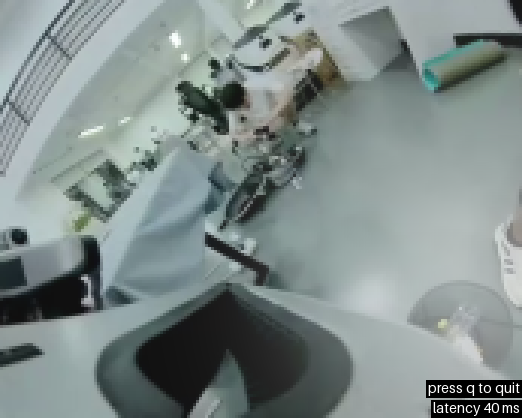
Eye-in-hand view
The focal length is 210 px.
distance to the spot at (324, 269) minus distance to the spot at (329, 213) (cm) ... -19
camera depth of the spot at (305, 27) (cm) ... 200
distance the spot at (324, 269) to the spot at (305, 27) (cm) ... 262
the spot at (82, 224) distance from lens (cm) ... 77
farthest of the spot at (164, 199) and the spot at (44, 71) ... spot at (44, 71)
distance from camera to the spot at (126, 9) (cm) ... 190
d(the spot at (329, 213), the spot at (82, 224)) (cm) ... 122
